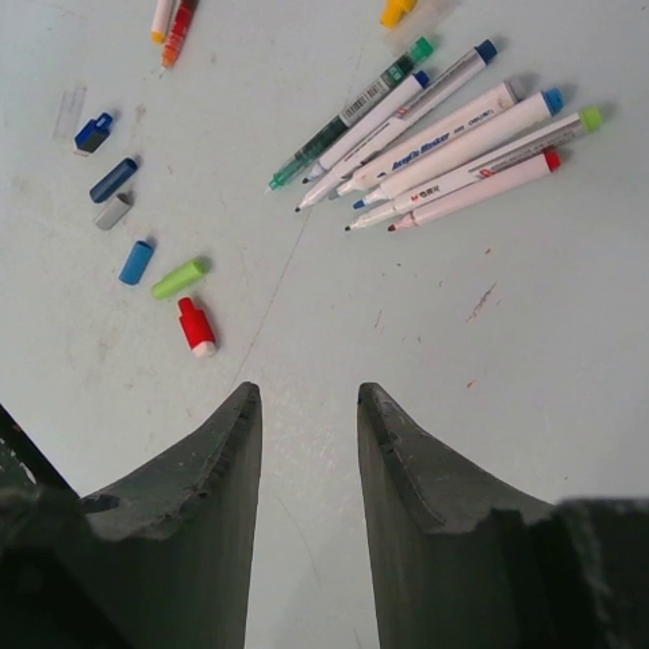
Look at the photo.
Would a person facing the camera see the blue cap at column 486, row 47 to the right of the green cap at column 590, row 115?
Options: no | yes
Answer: yes
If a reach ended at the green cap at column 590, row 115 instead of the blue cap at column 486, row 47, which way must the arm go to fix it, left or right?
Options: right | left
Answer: left
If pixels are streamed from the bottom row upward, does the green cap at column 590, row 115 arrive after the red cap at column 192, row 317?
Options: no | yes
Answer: yes
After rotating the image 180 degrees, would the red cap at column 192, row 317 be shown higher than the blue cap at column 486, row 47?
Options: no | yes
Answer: yes
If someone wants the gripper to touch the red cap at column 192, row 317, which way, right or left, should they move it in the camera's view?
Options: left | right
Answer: left
